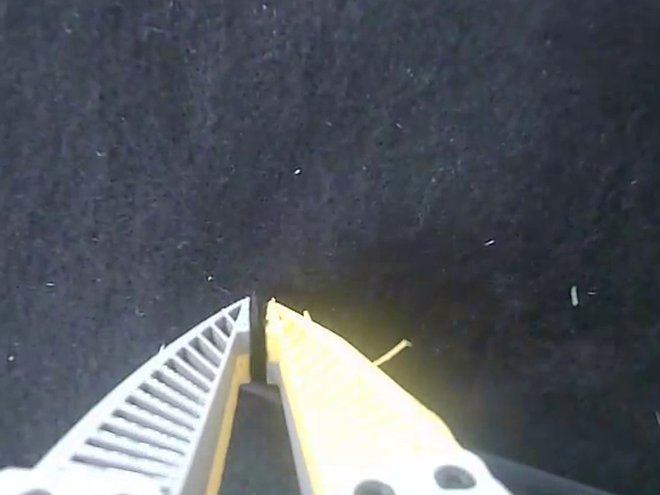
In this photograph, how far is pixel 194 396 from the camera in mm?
89

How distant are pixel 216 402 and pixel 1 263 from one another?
75 mm

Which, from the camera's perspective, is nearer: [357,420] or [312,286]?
[357,420]

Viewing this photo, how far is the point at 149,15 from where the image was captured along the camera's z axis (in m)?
0.120

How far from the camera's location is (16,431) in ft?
0.420

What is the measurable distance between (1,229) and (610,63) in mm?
146

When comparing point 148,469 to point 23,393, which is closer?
point 148,469

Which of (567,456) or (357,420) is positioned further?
(567,456)

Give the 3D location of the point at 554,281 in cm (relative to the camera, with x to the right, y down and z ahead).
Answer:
(4.9, 0.7, 11.5)

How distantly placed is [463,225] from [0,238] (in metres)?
0.112

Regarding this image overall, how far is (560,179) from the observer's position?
0.114m

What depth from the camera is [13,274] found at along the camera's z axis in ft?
0.414

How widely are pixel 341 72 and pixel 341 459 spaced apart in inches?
3.21

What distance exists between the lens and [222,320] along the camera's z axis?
11.1cm

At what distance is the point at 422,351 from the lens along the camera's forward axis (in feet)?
0.386

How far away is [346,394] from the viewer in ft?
0.292

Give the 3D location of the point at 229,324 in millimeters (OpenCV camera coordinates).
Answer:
(-22, 17, 110)

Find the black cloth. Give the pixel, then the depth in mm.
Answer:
(413,145), 116 mm
